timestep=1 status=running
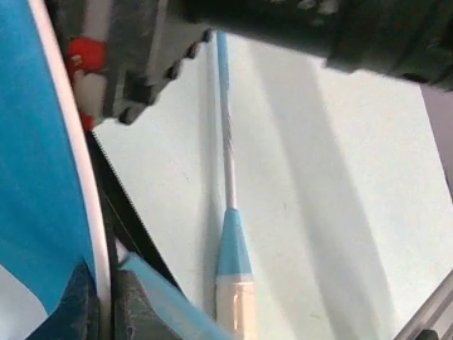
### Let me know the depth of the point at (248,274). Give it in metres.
Approx. 0.377 metres

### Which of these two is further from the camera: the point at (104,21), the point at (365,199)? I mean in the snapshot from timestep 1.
The point at (365,199)

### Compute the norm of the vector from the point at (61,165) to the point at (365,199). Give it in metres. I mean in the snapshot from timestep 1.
Approx. 0.435 metres

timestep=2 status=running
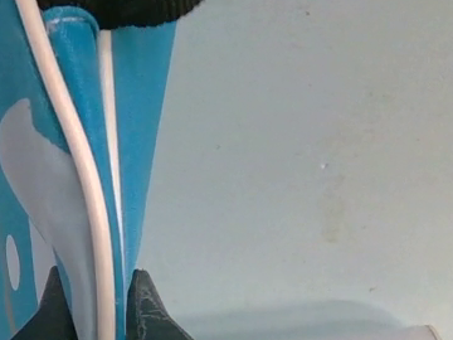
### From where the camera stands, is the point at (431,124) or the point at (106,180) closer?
The point at (106,180)

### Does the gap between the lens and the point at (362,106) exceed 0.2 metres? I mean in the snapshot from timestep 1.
Yes

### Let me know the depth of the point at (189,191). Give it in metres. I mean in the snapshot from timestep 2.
Approx. 0.292 metres

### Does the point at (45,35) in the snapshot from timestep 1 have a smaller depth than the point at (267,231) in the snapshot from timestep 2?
Yes

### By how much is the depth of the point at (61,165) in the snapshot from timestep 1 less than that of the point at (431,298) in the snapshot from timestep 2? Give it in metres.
0.167 metres

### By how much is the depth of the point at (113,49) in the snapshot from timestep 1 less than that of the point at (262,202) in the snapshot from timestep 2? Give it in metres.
0.183 metres

